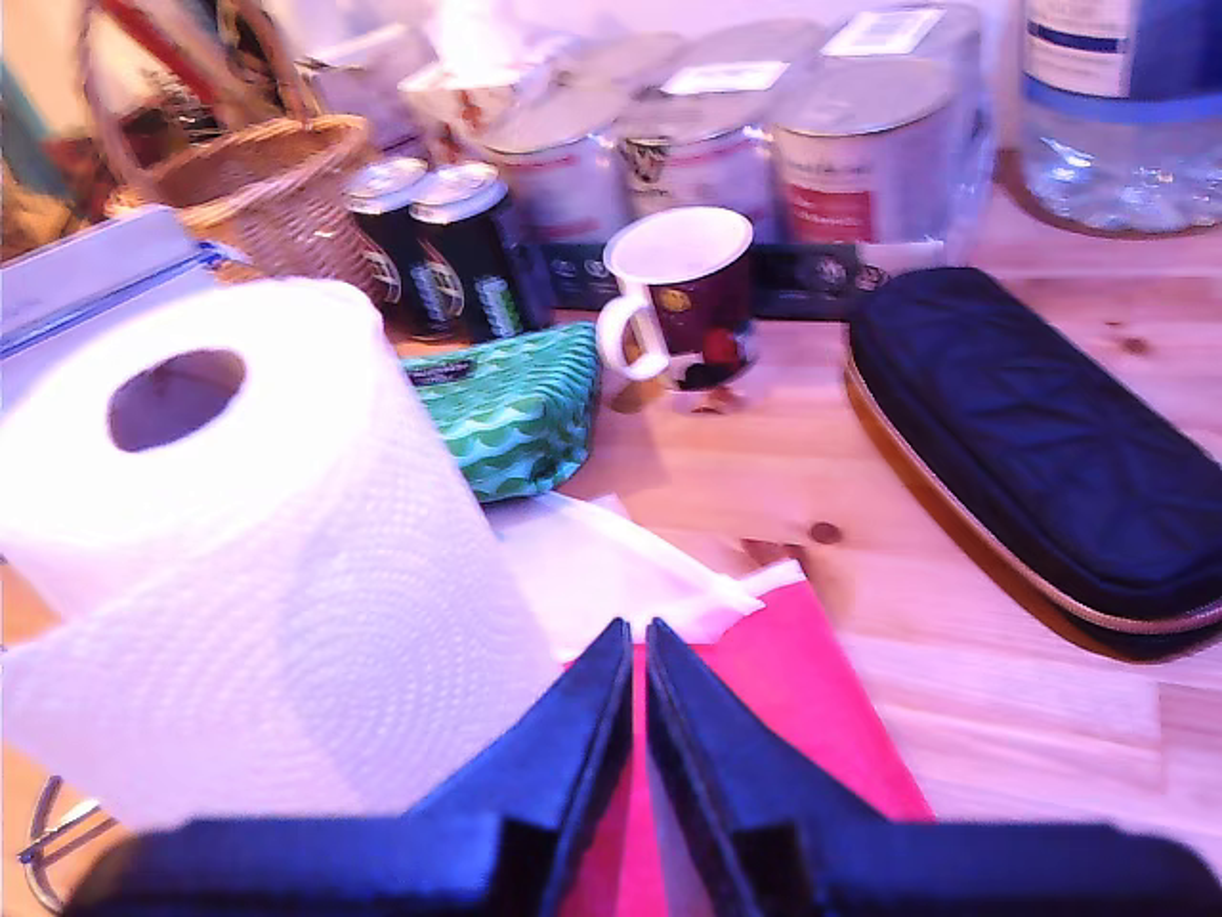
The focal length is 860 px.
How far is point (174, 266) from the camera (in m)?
0.558
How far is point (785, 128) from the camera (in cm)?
47.6
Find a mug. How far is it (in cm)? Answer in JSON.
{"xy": [678, 289], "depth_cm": 46.2}
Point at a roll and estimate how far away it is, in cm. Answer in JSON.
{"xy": [249, 556], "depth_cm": 16.6}
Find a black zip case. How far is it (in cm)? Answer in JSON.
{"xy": [1032, 447], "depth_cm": 35.7}
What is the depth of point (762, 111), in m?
0.498
